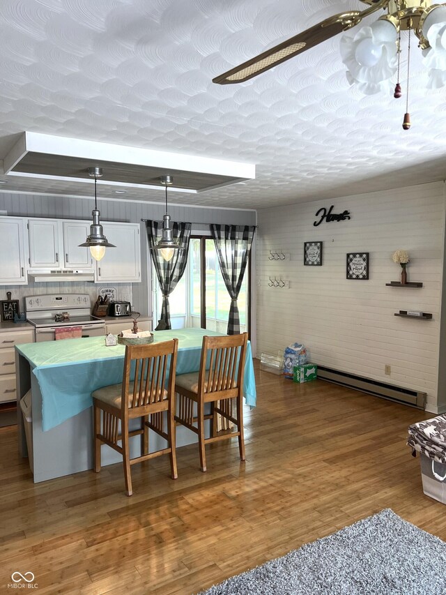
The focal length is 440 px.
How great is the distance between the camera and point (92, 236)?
3816 mm

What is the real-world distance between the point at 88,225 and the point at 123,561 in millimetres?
4052

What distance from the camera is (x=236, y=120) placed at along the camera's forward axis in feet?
9.24

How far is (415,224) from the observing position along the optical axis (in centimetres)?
510

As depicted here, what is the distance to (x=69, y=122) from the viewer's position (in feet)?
9.36

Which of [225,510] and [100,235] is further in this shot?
[100,235]

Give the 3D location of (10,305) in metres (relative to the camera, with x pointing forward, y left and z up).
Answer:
(5.41, 2.59, -0.09)

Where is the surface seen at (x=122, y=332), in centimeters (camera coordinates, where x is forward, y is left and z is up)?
(407, 92, -32)

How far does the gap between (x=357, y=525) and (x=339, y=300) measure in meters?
3.65

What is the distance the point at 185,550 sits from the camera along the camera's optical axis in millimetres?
2625

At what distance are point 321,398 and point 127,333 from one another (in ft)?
9.09

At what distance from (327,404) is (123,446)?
2.86m

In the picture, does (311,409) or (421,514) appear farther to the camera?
(311,409)

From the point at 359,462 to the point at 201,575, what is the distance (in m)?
1.87

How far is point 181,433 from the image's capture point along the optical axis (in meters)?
4.09

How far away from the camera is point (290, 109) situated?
2635 mm

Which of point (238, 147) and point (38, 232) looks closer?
point (238, 147)

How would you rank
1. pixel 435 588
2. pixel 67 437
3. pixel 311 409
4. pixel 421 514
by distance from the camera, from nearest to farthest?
pixel 435 588 < pixel 421 514 < pixel 67 437 < pixel 311 409

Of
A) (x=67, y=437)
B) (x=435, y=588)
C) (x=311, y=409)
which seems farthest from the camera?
(x=311, y=409)

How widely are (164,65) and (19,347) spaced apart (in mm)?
2773

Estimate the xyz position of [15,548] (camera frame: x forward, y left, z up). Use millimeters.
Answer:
(2637, 1229, -1488)

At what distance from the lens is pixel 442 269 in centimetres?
484

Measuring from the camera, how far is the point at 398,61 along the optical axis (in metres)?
1.38
